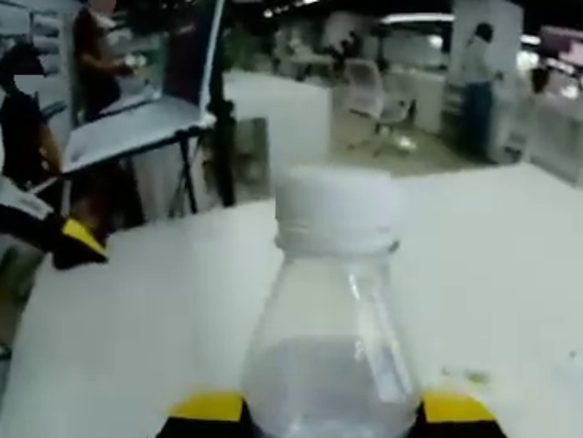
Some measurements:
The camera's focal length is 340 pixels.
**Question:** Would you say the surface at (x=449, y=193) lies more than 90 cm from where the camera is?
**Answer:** No

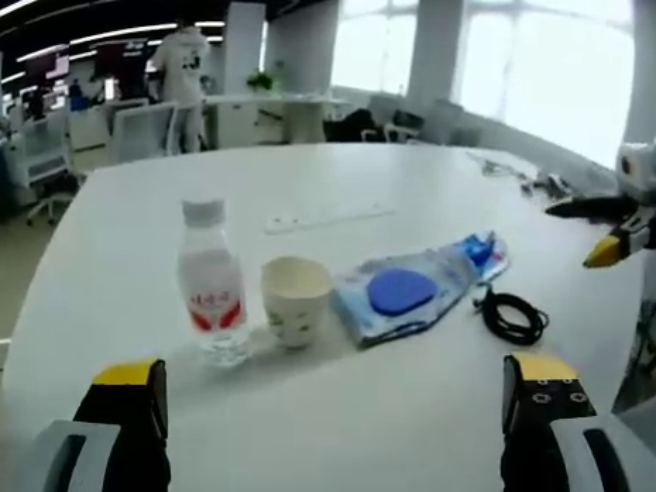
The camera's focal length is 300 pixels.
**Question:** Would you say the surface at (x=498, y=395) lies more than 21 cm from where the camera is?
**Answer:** Yes

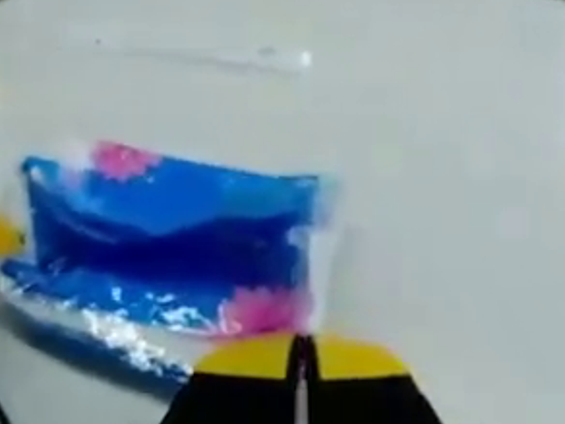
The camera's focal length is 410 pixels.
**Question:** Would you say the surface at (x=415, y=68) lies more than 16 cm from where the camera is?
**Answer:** Yes

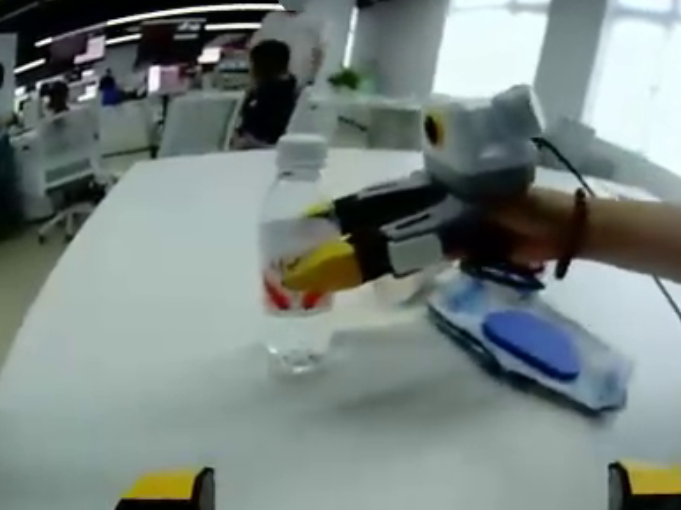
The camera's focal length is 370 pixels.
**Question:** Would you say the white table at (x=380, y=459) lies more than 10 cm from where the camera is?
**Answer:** Yes

